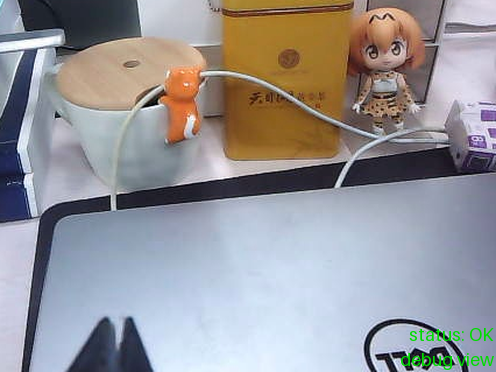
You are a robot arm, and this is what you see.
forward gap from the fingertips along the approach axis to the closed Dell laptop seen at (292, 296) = 0.108 meters
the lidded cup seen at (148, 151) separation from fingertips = 0.247 meters
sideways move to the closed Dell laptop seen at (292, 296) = right: 0.064 meters
